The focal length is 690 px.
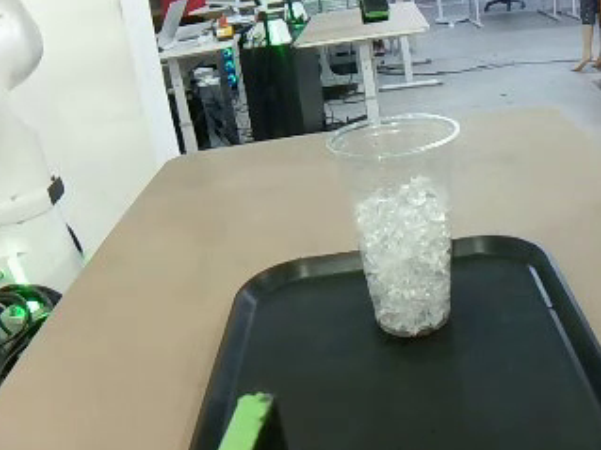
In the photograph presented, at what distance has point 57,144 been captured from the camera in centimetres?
197.9

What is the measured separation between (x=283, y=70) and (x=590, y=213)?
2.606 meters

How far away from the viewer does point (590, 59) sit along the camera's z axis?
4.595 m

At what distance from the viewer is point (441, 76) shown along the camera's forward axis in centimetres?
503.6

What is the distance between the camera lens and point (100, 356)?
1.765 feet

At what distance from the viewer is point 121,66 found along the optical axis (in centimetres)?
189.0

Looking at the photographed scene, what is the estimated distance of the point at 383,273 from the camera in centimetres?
46.2

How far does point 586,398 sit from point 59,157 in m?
1.879

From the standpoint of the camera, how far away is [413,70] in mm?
5260

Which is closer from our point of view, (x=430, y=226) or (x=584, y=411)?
(x=584, y=411)

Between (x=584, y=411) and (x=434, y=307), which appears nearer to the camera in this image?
(x=584, y=411)

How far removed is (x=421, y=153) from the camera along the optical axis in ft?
1.380

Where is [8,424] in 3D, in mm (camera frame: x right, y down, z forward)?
(-221, 149, 470)

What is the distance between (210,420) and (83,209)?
5.751 feet

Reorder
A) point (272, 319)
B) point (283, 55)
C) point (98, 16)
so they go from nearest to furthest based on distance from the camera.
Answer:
point (272, 319) → point (98, 16) → point (283, 55)

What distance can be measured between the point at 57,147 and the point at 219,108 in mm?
1809

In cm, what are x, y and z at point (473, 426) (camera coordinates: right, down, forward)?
(9.8, 11.9, 38.0)
